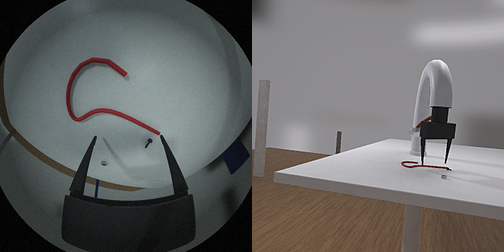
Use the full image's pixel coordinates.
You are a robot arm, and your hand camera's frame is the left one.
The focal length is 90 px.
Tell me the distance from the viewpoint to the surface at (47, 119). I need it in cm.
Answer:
Estimated at 13.4 centimetres.
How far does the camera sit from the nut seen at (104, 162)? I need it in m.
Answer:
I'd estimate 0.220 metres.
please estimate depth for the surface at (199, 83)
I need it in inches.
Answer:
I'd estimate 3.8 inches.
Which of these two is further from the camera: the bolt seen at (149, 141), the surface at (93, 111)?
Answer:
The bolt seen at (149, 141) is deeper.
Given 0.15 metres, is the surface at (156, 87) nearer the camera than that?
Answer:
Yes
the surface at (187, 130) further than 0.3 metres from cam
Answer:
No
